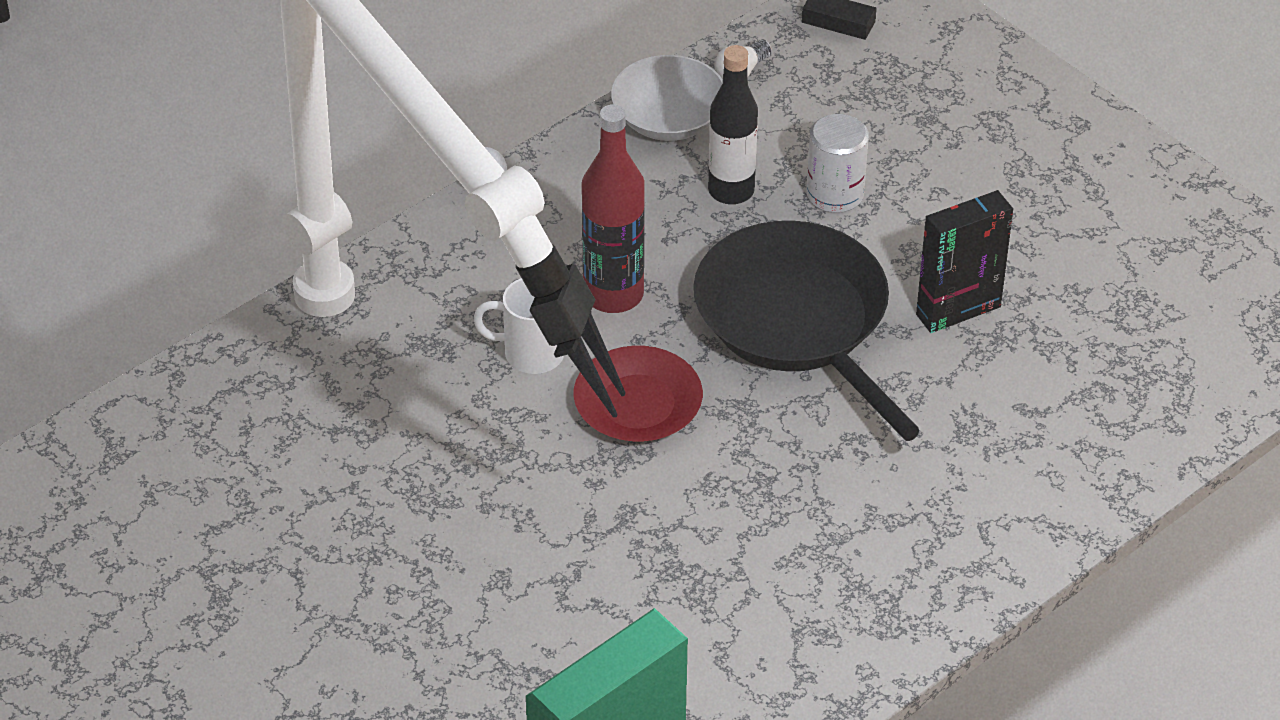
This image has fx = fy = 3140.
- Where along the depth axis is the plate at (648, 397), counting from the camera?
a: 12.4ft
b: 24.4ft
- a
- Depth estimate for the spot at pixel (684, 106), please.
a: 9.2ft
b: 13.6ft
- b
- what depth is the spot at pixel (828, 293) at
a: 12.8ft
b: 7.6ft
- a
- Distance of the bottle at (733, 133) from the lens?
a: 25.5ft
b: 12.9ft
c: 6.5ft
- b
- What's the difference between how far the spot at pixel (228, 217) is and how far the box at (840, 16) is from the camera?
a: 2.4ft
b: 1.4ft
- a
